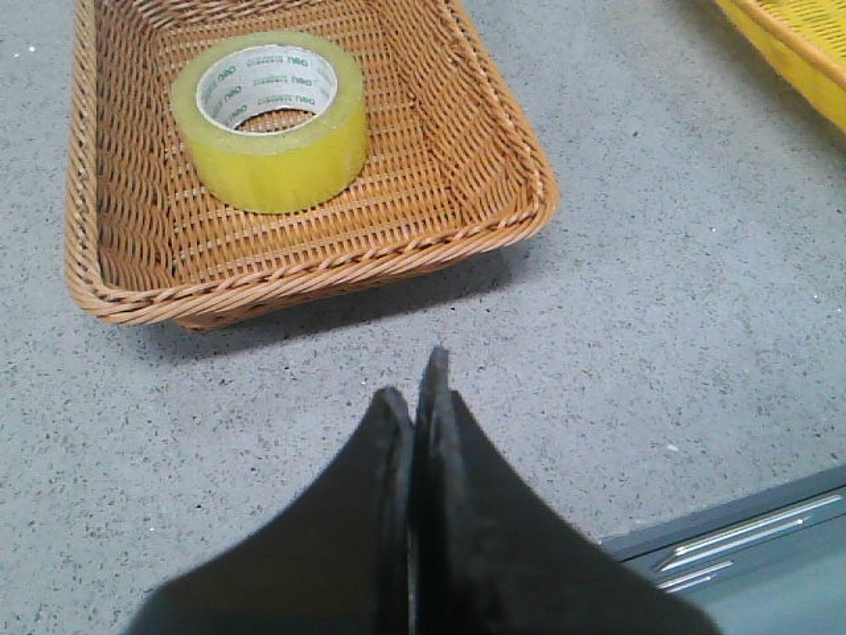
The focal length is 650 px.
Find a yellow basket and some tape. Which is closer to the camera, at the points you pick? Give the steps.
Yellow basket: at (788, 49), depth ≈ 43.0 cm
Tape: at (286, 171), depth ≈ 36.3 cm
Depths: 36.3 < 43.0
Closer to the camera: tape
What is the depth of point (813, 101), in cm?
43.8
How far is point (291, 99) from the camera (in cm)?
42.9
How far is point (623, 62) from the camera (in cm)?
50.2
